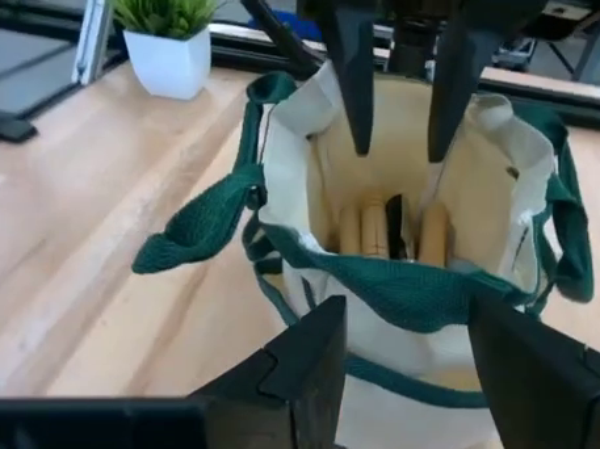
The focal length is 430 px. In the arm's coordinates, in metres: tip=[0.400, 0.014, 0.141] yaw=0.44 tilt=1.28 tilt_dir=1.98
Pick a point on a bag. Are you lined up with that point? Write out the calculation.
Bag: pixel (391, 407)
Spot straight below the gripper: (406, 312)
Offset right in the image ≈ 0.004 m
Offset up in the image ≈ 0.005 m, after correcting for the viewing angle (in raw pixels, the point is below the landing spot)
Image right, in the arm's axes = (cos(yaw), sin(yaw)) = (cos(0.44), sin(0.44)) = (0.905, 0.426)
Image up, in the arm's axes = (-sin(yaw), cos(yaw)) = (-0.426, 0.905)
Move = offset right × image right + offset up × image up = 0.004 × (0.905, 0.426) + 0.005 × (-0.426, 0.905) = (0.001, 0.006) m
New position = tip + move = (0.400, 0.014) + (0.001, 0.006) = (0.401, 0.020) m
Length of the move = √(0.001² + 0.006²) = 0.006 m
Lined up (within 0.02 m)? 0.006 < 0.02, so yes
